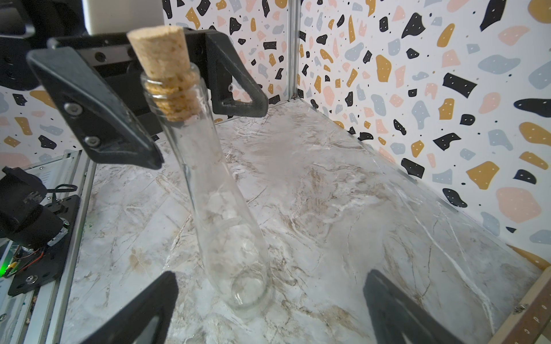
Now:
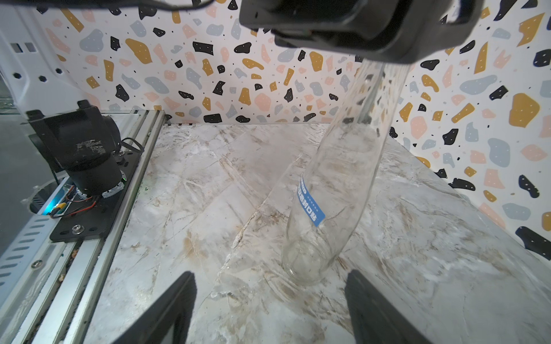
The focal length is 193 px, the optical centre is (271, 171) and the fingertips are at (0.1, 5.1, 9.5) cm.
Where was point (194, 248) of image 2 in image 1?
[139, 260]
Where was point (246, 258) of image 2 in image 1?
[183, 254]
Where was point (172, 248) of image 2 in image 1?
[119, 266]
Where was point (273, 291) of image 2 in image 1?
[205, 272]
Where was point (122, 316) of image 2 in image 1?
[86, 329]
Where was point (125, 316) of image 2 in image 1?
[88, 328]
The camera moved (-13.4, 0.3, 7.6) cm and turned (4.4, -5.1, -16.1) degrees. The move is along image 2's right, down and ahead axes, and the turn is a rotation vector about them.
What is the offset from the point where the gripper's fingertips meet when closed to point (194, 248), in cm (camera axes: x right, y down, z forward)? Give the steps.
Same point in image 1: (139, 260)
Lens distortion: small
With the camera's turn undone = (139, 260) rotated by (-4.4, 5.1, 16.1) degrees = (139, 235)
Parallax in x = 139 - 194 = -55 px
Pixels from centre = 139 - 271 = -132 px
Depth = (focal length * move right - pixels from centre * move ahead) / parallax = (193 * (-13.4) - (-132) * 7.6) / (-55) = (-2586.2 - (-1003.2)) / (-55) = -1583 / (-55) = 28.8 cm
Right of the camera: about -11.5 cm
Down from the camera: about 10.8 cm
Offset = (right, down, depth) - fingertips = (-11.5, 10.8, 28.8) - (0.1, 5.1, 9.5) = (-11.6, 5.7, 19.3) cm
If I closed now, would that point be between the fingertips? no
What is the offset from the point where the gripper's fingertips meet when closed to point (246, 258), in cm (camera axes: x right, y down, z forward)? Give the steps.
Same point in image 1: (183, 254)
Lens distortion: small
With the camera's turn undone = (183, 254) rotated by (-4.4, 5.1, 16.1) degrees = (179, 243)
Parallax in x = 179 - 246 = -67 px
Pixels from centre = 179 - 271 = -92 px
Depth = (focal length * move right - pixels from centre * move ahead) / parallax = (193 * (-13.4) - (-92) * 7.6) / (-67) = (-2586.2 - (-699.2)) / (-67) = -1887 / (-67) = 28.2 cm
Right of the camera: about -3.6 cm
Down from the camera: about 11.9 cm
Offset = (right, down, depth) - fingertips = (-3.6, 11.9, 28.2) - (0.1, 5.1, 9.5) = (-3.7, 6.8, 18.7) cm
If I closed now, would that point be between the fingertips? no
